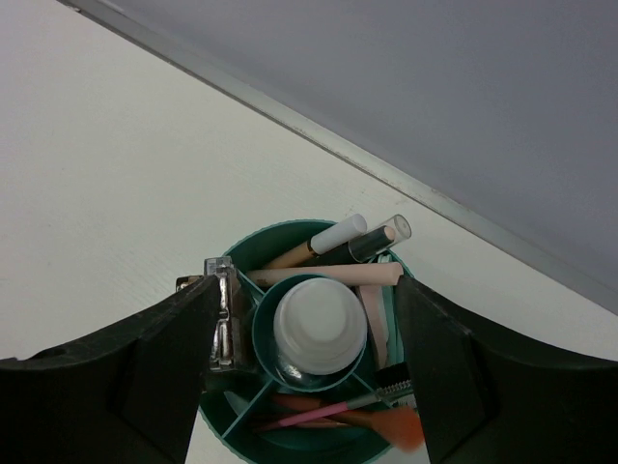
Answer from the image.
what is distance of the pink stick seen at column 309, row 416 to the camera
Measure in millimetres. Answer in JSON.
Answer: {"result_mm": 225}
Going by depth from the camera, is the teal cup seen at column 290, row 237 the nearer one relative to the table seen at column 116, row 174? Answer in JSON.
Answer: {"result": true}
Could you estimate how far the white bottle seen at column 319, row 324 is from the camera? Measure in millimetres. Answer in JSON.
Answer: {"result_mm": 194}
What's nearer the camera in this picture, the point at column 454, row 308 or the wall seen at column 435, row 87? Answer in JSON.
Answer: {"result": "point at column 454, row 308"}
